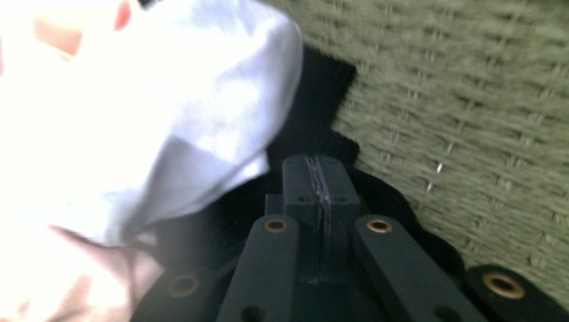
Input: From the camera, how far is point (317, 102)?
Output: 14.7 cm
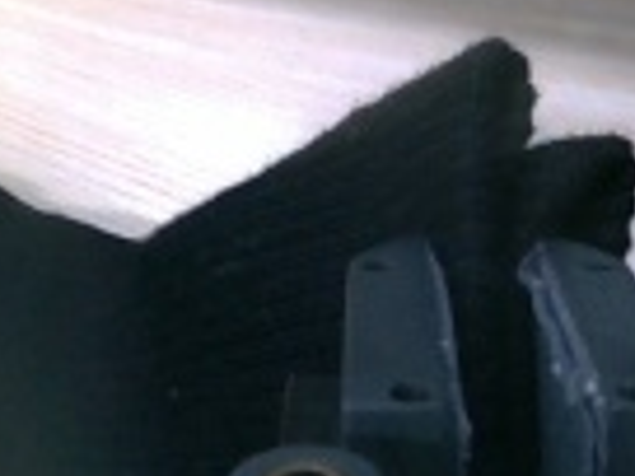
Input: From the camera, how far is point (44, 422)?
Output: 17.6 cm
